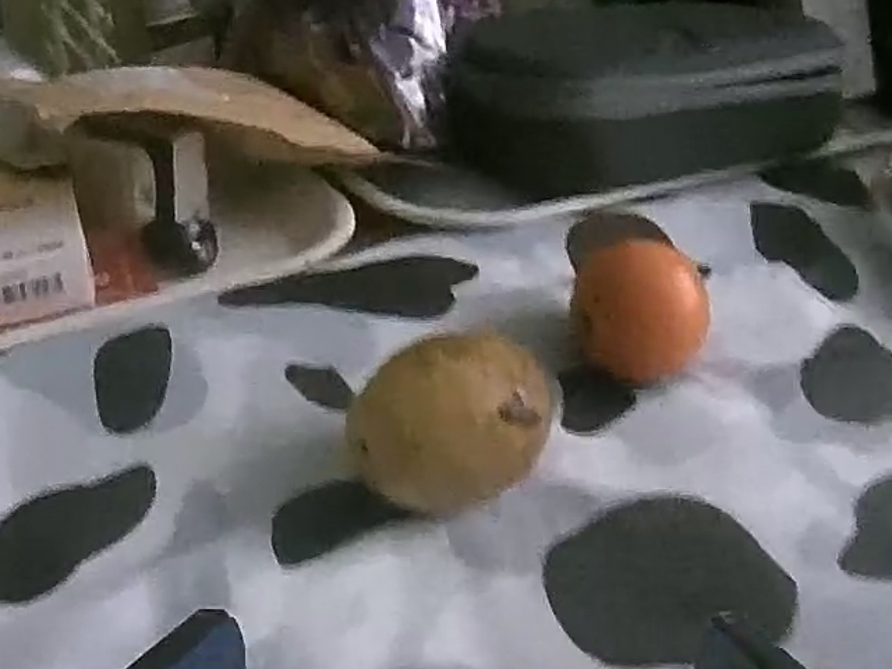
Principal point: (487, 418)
**Question:** Report the vector from the camera to the brown pear as three numbers in cm, with axes x right, y down, z forward.
**Answer:** (-0.6, 1.2, 29.1)

